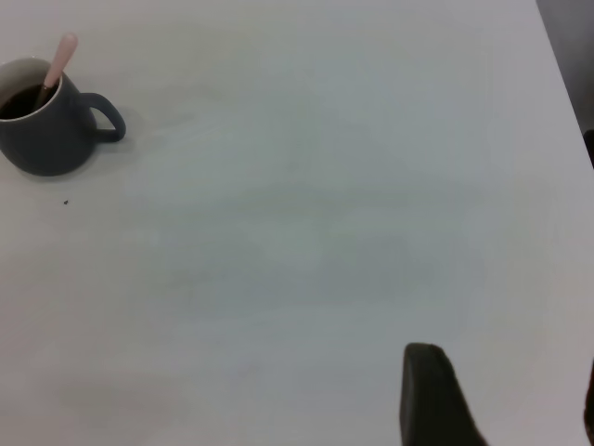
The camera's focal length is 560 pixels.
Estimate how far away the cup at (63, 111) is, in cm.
57.1
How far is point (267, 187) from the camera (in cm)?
56.4
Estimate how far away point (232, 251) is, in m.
0.53
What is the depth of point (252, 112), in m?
0.61
